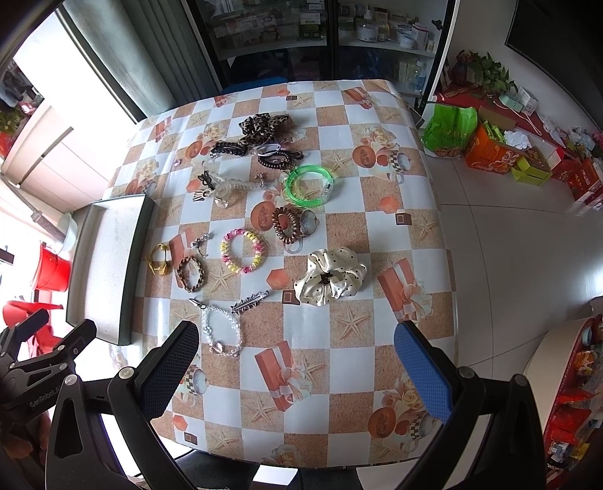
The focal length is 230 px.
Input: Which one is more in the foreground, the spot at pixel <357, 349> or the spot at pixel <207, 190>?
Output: That would be the spot at pixel <357, 349>.
